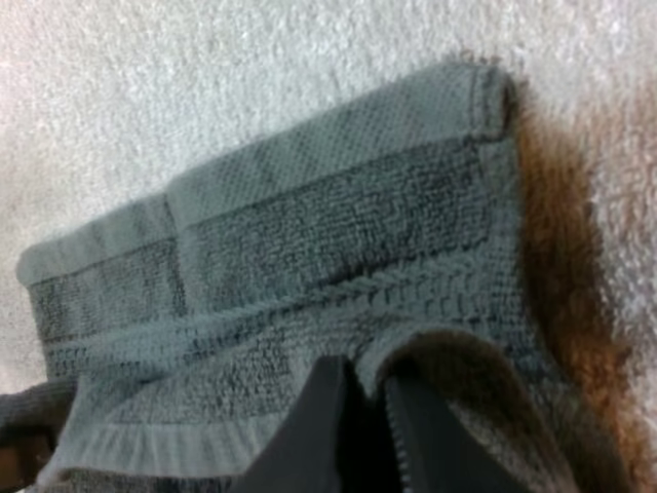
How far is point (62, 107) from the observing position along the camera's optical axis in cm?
25.6

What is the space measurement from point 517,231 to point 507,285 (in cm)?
1.0

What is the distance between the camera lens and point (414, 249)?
0.131 meters

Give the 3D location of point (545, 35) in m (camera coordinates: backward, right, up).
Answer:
(-0.129, 0.043, 0.045)

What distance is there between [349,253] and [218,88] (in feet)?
0.279

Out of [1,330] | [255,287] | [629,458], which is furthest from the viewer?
[1,330]

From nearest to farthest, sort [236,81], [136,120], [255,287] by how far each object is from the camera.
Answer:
[255,287] → [236,81] → [136,120]

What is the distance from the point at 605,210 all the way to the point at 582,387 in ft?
0.119

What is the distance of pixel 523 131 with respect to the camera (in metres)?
0.114

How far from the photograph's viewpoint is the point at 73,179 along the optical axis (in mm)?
265

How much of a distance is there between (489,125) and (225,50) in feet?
0.338

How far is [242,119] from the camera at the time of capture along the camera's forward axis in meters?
0.191

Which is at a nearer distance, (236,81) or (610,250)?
(610,250)

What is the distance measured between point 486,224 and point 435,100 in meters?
0.026

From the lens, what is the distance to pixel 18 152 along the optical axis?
29.1 cm

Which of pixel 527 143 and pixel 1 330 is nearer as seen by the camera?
pixel 527 143

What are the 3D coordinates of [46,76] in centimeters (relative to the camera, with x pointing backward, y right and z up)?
(-25.8, -11.9, 7.4)

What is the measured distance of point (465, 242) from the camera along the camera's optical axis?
0.124 meters

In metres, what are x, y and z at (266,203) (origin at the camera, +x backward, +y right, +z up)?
(-0.153, -0.017, 0.013)

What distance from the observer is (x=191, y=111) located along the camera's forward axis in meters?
0.206

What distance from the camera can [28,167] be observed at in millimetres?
288

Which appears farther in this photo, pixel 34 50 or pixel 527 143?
pixel 34 50

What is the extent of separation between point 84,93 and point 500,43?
17.2 cm
